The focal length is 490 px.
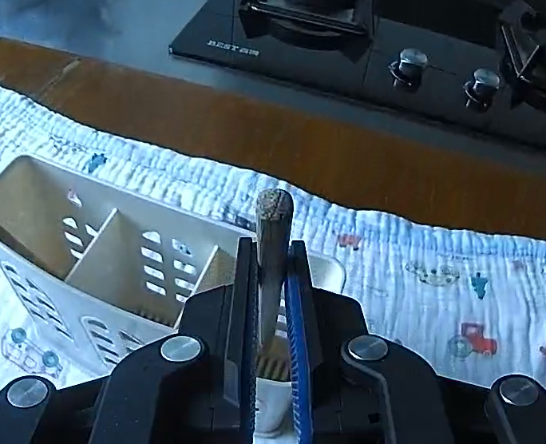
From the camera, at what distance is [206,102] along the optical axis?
53.2cm

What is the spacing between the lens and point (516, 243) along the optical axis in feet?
1.44

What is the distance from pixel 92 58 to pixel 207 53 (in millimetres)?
150

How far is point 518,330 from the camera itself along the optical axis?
382 millimetres

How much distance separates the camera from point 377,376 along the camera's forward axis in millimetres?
76

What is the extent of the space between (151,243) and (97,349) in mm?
72

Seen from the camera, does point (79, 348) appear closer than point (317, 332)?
No

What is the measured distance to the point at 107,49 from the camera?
59.7cm

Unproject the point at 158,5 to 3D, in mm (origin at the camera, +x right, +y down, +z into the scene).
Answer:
(-177, -327, 686)

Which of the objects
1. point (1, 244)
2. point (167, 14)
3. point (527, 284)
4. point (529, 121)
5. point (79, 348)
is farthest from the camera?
point (167, 14)

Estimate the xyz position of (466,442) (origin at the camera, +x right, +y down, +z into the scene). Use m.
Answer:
(0.031, 0.037, 0.070)

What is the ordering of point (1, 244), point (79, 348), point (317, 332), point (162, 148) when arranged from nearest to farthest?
point (317, 332) < point (1, 244) < point (79, 348) < point (162, 148)

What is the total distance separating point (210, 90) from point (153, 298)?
0.30 meters

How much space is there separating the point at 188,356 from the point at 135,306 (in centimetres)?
25.6

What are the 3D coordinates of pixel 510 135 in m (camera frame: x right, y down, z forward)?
(0.309, -0.102, 0.581)

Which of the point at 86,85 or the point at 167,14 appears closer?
the point at 86,85

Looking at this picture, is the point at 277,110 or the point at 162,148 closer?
the point at 162,148

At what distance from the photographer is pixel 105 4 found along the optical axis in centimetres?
67.1

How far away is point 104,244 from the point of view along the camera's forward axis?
26.7 cm

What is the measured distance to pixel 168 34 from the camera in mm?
632

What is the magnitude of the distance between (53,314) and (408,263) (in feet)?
0.95

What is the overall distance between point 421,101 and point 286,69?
0.18 m

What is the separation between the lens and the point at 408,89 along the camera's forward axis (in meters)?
0.61
